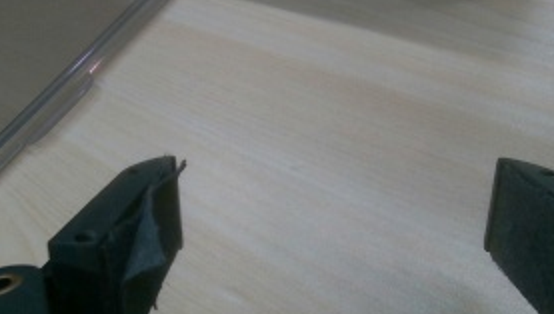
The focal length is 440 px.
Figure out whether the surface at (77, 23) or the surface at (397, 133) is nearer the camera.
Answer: The surface at (397, 133).
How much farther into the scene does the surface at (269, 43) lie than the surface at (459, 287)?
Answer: 0.07 meters.
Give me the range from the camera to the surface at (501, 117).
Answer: 0.16 meters.
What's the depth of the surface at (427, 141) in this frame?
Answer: 0.16 meters.
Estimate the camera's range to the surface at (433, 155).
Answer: 0.15 meters.
